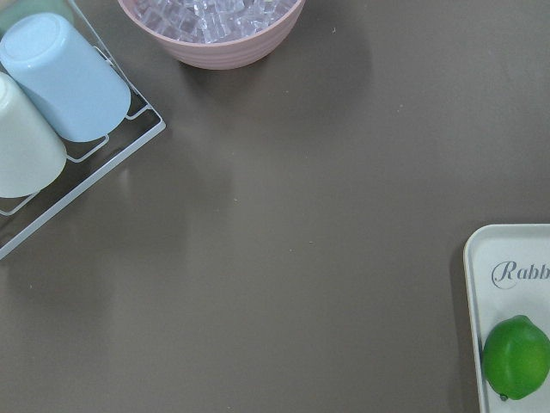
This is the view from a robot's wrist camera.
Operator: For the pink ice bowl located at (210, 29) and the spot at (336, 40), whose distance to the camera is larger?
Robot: spot at (336, 40)
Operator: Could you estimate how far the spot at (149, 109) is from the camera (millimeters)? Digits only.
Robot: 445
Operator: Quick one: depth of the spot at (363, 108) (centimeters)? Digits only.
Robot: 44.5
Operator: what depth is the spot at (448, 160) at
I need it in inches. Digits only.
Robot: 16.9
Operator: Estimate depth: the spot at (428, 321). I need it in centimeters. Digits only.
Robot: 38.7
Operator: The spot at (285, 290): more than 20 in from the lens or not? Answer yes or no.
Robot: No.
